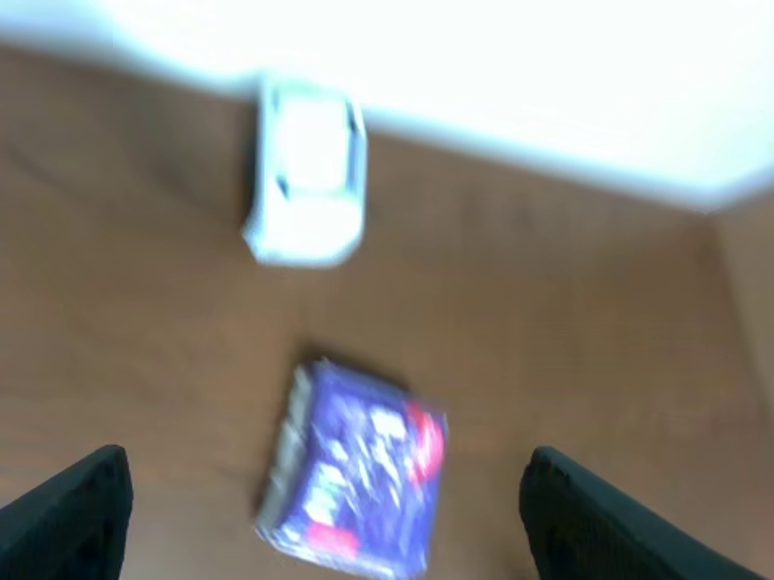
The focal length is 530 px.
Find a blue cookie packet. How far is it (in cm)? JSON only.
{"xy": [349, 505], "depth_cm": 36.5}
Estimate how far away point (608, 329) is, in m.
0.637
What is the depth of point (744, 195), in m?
0.807
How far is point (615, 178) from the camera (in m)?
0.732
